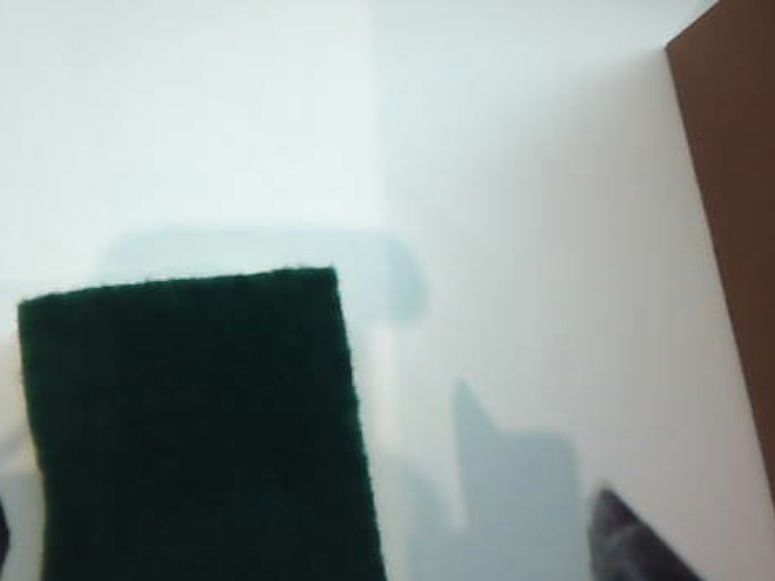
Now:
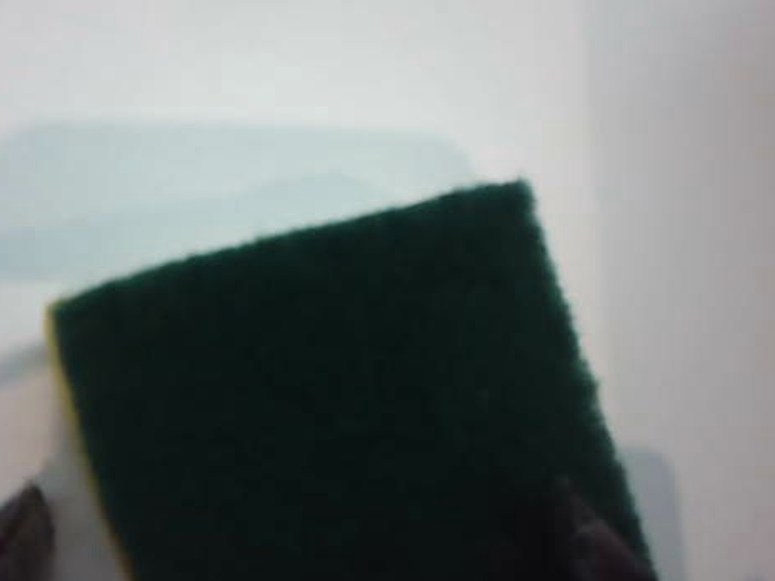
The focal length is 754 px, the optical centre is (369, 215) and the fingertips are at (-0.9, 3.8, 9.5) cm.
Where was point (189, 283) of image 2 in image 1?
[100, 301]
